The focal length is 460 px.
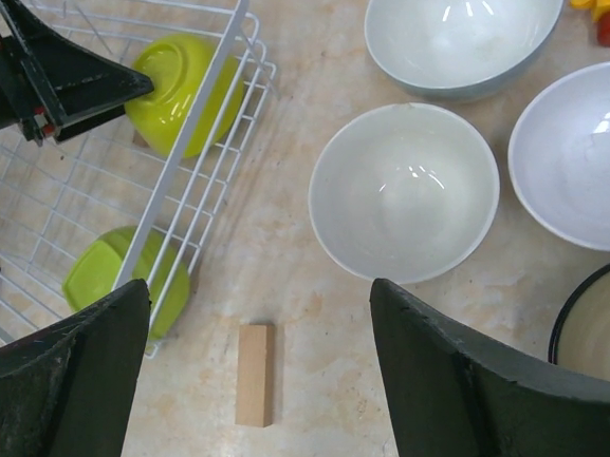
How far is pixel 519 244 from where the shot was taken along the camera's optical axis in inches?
12.40

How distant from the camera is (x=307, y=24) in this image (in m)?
0.421

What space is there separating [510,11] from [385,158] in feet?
0.420

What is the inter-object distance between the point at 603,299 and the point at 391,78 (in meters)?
0.179

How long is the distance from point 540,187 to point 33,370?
0.305 metres

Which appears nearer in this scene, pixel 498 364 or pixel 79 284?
pixel 498 364

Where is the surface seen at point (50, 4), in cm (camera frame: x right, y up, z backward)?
(-34.7, 30.6, -59.1)

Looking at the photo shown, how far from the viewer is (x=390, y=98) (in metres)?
0.373

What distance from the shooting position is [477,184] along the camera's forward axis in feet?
0.961

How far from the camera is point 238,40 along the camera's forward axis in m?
0.442

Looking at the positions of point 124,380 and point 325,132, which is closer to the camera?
point 124,380

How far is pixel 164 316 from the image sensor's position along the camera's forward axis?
1.170ft

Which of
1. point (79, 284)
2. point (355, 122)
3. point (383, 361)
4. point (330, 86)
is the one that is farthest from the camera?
point (330, 86)

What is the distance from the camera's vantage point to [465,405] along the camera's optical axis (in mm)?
82

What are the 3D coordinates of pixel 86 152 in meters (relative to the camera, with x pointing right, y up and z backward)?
(-0.247, 0.086, -0.497)

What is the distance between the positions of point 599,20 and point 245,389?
0.357 metres

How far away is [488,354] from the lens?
3.52 inches

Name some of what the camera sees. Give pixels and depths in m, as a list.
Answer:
- dish rack (230, 32): 0.301 m
